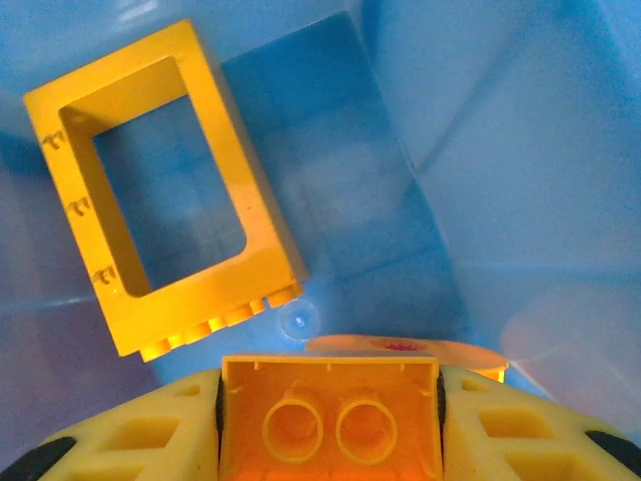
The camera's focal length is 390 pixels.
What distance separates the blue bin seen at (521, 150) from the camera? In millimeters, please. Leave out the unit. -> 75
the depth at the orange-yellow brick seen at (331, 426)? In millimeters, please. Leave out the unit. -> 80
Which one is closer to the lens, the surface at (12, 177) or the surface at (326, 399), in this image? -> surface at (326, 399)
